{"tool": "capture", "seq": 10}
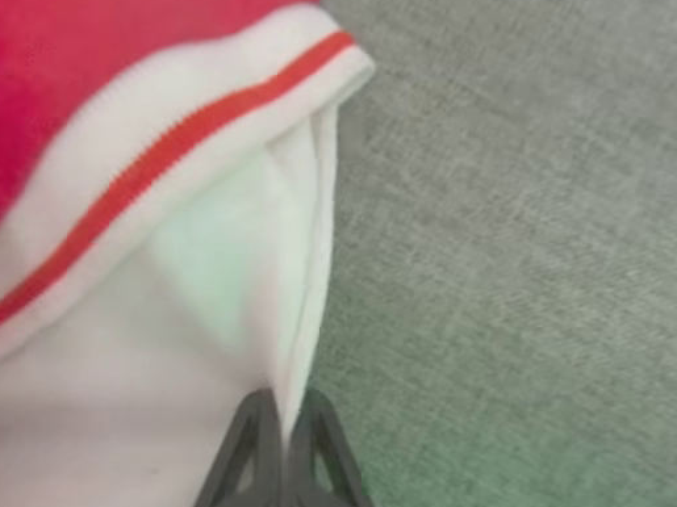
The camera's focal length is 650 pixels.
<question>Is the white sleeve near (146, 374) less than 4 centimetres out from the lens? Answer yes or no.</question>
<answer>no</answer>
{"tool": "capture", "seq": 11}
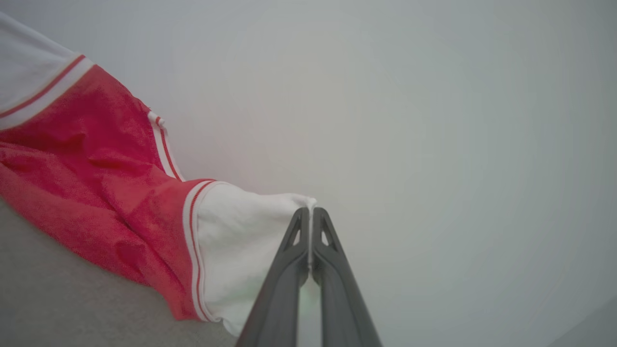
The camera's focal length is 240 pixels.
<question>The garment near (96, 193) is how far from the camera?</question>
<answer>18.8 centimetres</answer>
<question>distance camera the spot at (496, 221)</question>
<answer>21.9 centimetres</answer>
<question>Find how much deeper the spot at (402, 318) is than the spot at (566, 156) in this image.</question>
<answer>7.9 centimetres</answer>
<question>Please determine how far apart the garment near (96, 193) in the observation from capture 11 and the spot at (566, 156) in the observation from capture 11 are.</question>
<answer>38.6 centimetres</answer>
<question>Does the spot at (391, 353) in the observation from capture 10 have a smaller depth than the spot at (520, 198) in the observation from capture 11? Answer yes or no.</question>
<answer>yes</answer>
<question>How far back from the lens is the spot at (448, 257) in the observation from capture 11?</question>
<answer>24.0 centimetres</answer>
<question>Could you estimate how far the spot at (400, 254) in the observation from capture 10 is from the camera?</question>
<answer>11.0 centimetres</answer>
